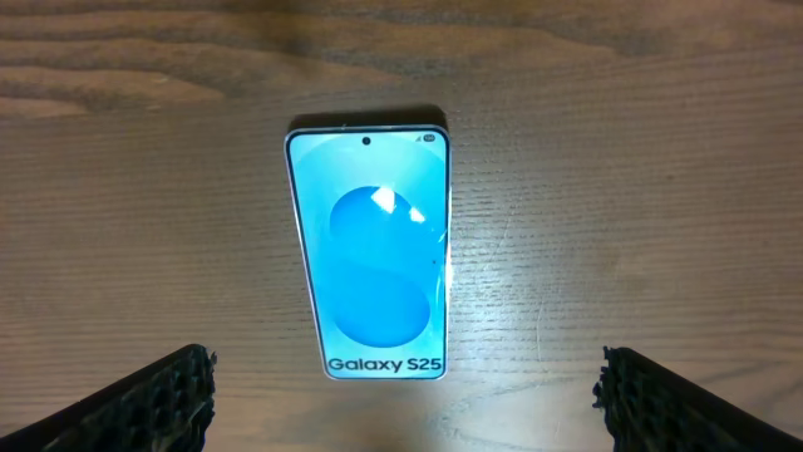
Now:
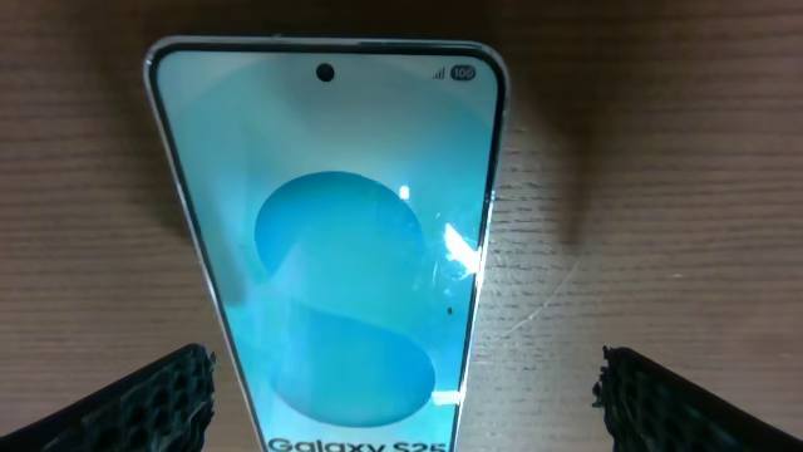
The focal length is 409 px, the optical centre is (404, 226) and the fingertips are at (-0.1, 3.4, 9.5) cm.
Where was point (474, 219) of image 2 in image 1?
[442, 209]
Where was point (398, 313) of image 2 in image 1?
[405, 266]
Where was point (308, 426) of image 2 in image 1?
[354, 348]
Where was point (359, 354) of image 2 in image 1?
[385, 293]
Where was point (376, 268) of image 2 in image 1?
[393, 238]
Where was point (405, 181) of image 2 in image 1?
[405, 190]
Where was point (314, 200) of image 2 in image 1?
[360, 202]
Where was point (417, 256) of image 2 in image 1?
[413, 231]
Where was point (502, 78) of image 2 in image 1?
[447, 139]
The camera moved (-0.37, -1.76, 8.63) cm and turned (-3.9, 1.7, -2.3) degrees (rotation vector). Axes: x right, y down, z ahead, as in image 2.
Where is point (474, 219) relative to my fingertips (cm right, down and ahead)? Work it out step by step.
Match in image 1: (442, 209)
Lens distortion: small
Without the rotation = (442, 209) rotated by (3.9, -1.7, 2.3) degrees = (431, 182)
Parallax in x = 431 - 474 = -43 px
Pixels from centre = 431 - 404 = 27 px
Depth = (focal length · move right - pixels from centre · move ahead) / parallax = (409 · (-0.37) - 27 · 8.63) / (-43) = (-151.33 - 233.01) / (-43) = -384.34 / (-43) = 8.9 cm
Right of the camera = (x - centre x) · depth / focal length = (474 - 404) · 8.9 / 409 = 1.5 cm
Down from the camera = (y - centre y) · depth / focal length = (219 - 226) · 8.9 / 409 = -0.2 cm
From the fingertips = (right, down, depth) - fingertips = (1.5, -0.2, 8.9) - (-0.1, 3.4, 9.5) = (1.6, -3.6, -0.6) cm
Between the fingers? no
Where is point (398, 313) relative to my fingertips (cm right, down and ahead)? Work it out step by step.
Match in image 1: (405, 266)
Lens distortion: small
Without the rotation = (405, 266) rotated by (3.9, -1.7, 2.3) degrees = (392, 238)
Parallax in y = 238 - 313 = -75 px
Pixels from centre = 238 - 226 = 12 px
Depth = (focal length · move down - pixels from centre · move ahead) / parallax = (409 · (-1.76) - 12 · 8.63) / (-75) = (-719.84 - 103.56) / (-75) = -823.4 / (-75) = 11.0 cm
Right of the camera = (x - centre x) · depth / focal length = (398 - 404) · 11.0 / 409 = -0.2 cm
Down from the camera = (y - centre y) · depth / focal length = (313 - 226) · 11.0 / 409 = 2.3 cm
From the fingertips = (right, down, depth) - fingertips = (-0.2, 2.3, 11.0) - (-0.1, 3.4, 9.5) = (-0.1, -1.1, 1.5) cm
Between the fingers? no
